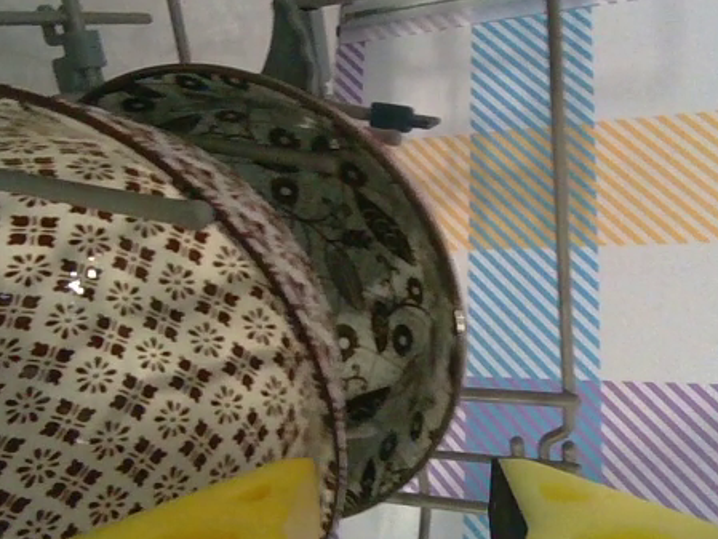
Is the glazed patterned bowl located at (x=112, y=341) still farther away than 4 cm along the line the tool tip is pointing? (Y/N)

Y

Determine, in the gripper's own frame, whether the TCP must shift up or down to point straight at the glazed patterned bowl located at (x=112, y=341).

It's down in the gripper's frame.

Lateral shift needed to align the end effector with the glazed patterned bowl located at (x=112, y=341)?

Something like 7.7 cm left.

